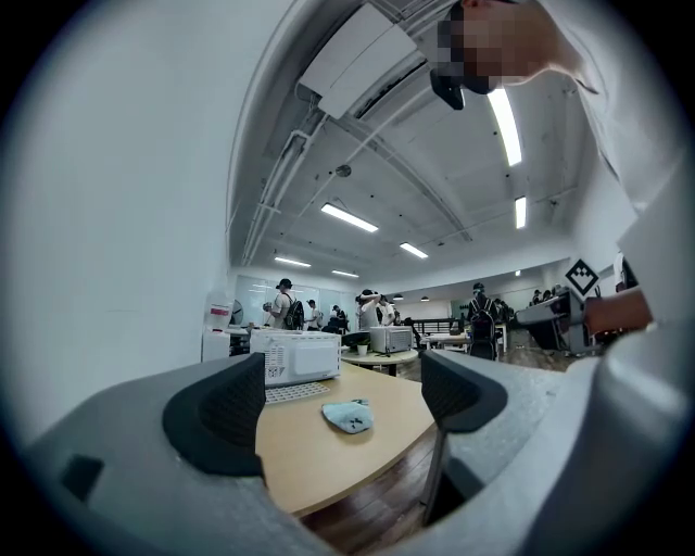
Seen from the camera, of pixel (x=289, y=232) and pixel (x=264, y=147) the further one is pixel (x=289, y=232).
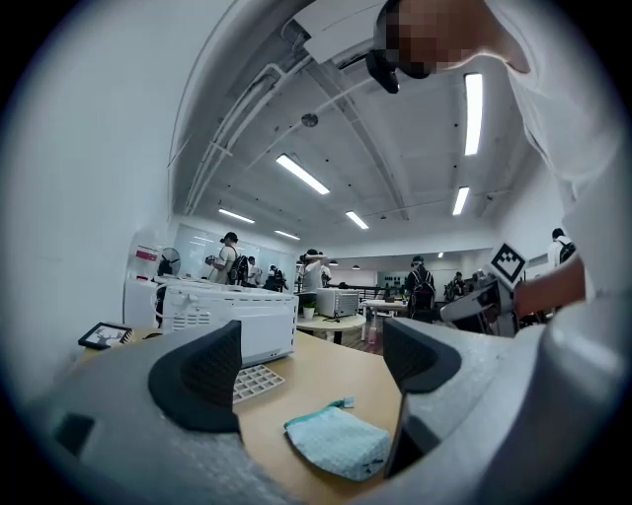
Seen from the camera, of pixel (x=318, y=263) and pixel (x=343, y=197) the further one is pixel (x=343, y=197).
